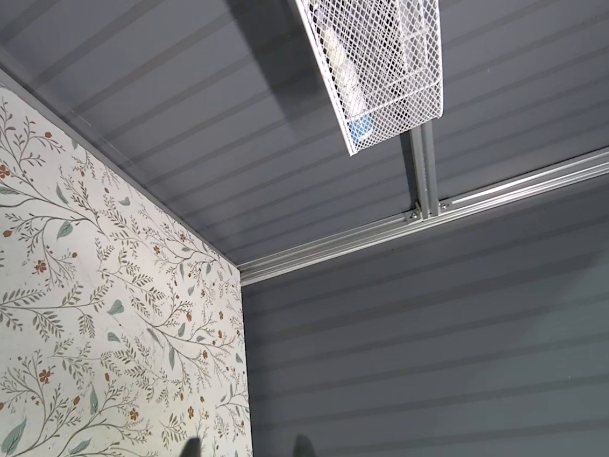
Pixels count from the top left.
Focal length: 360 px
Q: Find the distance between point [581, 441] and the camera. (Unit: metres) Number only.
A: 0.597
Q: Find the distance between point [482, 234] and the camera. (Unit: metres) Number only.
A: 0.787
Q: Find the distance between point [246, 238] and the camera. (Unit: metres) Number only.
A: 0.827
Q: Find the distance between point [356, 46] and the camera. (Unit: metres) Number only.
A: 0.410
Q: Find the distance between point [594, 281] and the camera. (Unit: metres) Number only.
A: 0.690
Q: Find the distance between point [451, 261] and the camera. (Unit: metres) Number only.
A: 0.782
